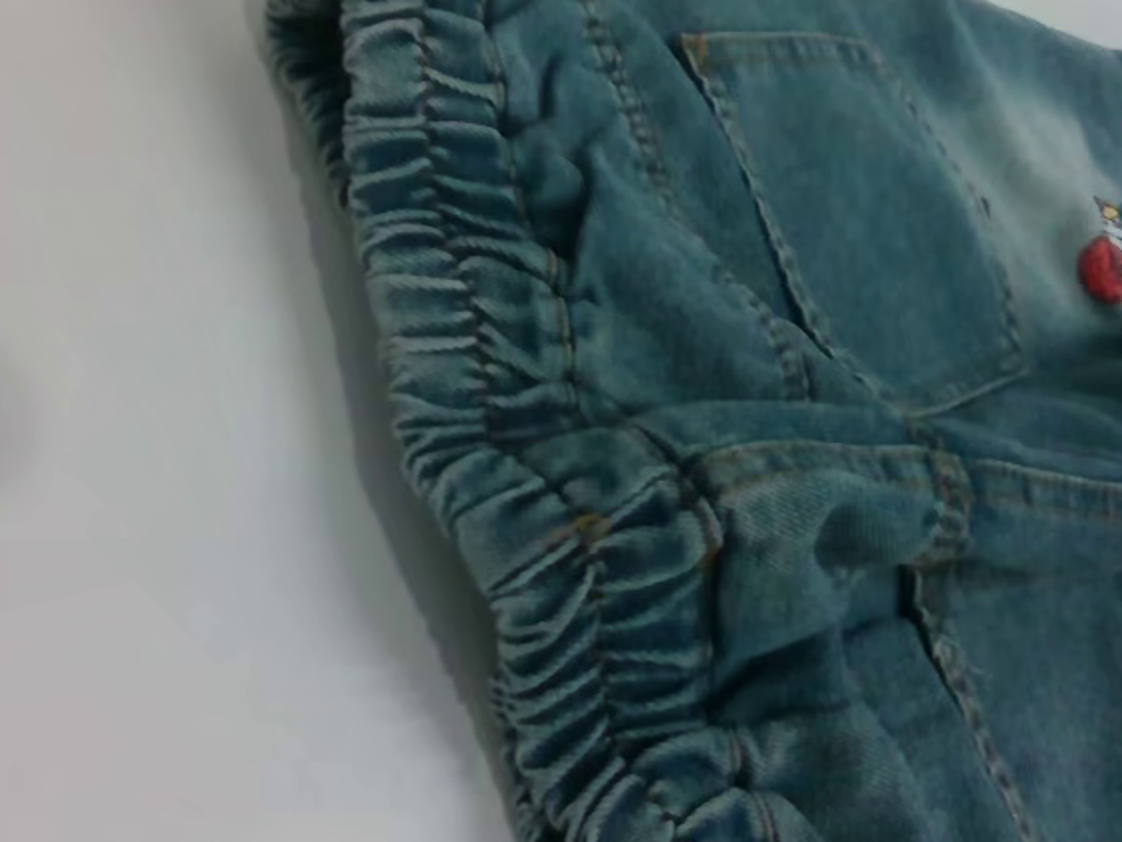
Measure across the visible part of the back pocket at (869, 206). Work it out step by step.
Real size ≈ 12.6 cm
Edges: (794, 34), (955, 404)
Size in pixels = √((955 − 794)² + (404 − 34)²) = 404 px
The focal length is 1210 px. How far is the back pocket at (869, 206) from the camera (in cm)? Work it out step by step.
Distance from the camera = focal length × real size / size in pixels = 1210 × 12.6 / 404 = 37.7 cm
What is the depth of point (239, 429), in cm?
24.7
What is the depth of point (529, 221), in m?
0.286
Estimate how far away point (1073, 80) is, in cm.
52.1
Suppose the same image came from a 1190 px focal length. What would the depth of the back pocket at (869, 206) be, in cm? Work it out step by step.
Distance from the camera = focal length × real size / size in pixels = 1190 × 12.6 / 404 = 37.1 cm
